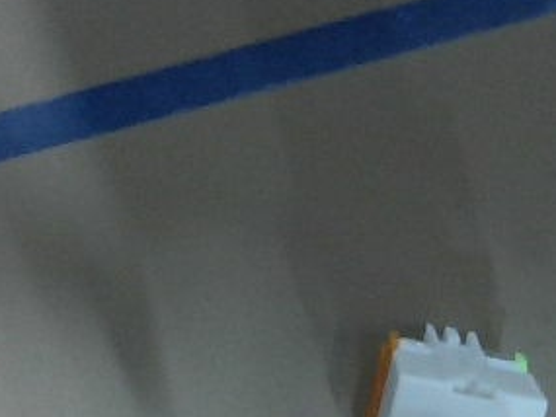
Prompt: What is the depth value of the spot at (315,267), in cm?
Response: about 19.7cm

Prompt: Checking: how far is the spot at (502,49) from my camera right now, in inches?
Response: about 7.3in

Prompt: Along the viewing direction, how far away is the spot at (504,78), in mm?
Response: about 187mm

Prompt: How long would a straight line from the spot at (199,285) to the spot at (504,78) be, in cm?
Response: about 7.9cm

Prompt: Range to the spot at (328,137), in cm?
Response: about 19.1cm

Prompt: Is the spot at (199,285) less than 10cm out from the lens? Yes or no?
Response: no

